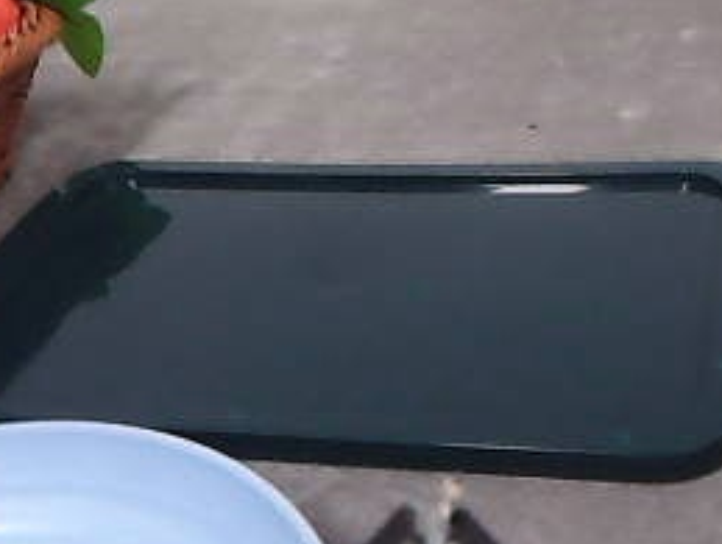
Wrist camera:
Given 90cm, is the dark rectangular tray at (355, 316) nearer the camera than that?
Yes.
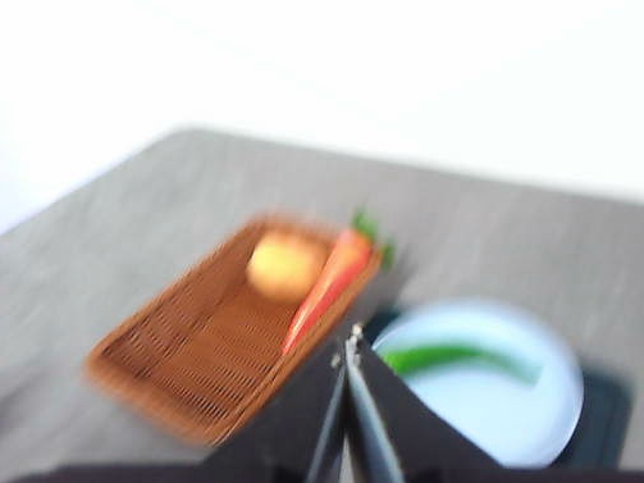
Given 60cm, is the plate at (503, 417) nearer the camera than that?
Yes.
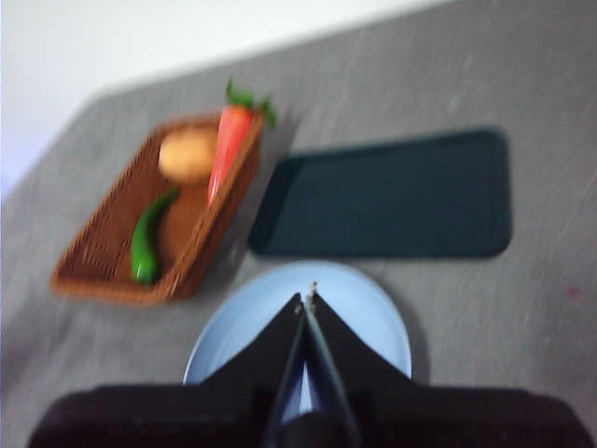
Given 71cm, is the pepper at (147, 238) nearer the camera than that?
Yes.
